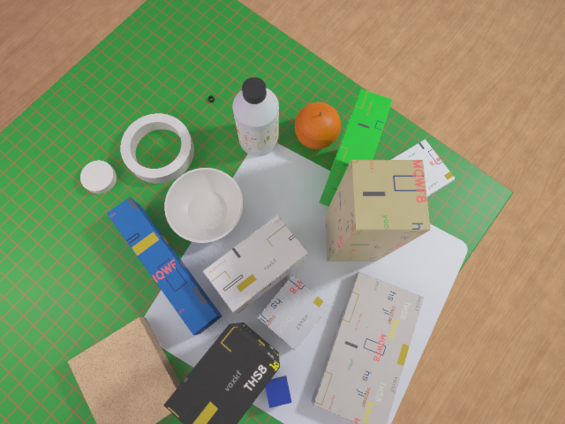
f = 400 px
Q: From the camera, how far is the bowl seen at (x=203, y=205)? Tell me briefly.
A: Close to 58.8 cm.
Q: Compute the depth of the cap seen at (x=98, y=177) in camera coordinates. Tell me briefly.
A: 58.7 cm, roughly.
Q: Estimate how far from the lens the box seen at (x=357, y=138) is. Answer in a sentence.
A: The box seen at (x=357, y=138) sits about 43.9 cm away.
